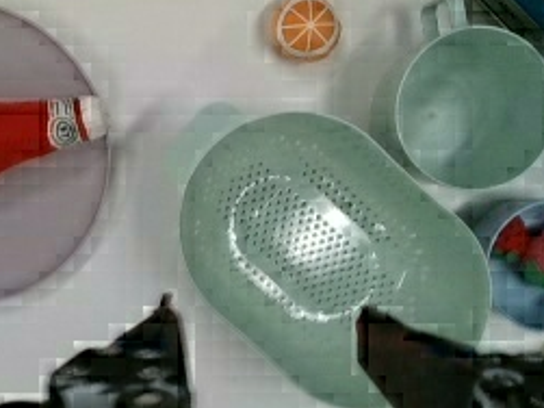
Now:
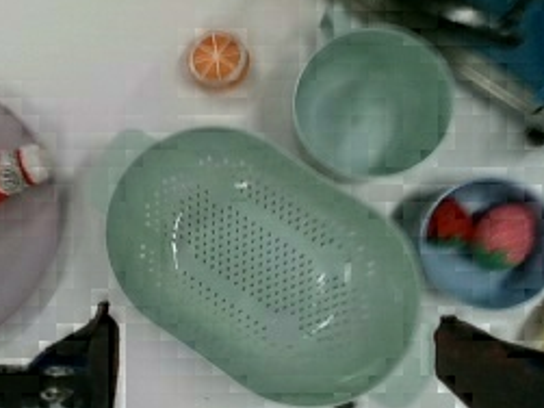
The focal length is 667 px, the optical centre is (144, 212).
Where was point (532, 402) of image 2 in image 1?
on the gripper
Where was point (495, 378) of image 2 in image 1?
on the gripper
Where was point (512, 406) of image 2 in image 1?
on the gripper
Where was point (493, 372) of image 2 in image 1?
on the gripper
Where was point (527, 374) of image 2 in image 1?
on the gripper
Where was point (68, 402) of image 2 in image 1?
on the gripper
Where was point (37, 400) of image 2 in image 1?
on the gripper
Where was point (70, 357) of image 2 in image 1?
on the gripper
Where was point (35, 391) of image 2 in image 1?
on the gripper
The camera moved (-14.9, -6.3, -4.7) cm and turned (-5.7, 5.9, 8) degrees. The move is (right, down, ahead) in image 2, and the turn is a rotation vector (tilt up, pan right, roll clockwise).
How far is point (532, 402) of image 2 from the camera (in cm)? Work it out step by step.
Same point in image 1: it moves with the camera, so can't triangulate
Depth by eye ≈ 13.2 cm
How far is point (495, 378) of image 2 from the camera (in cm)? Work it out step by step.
Same point in image 1: it moves with the camera, so can't triangulate
Depth by eye ≈ 14.7 cm
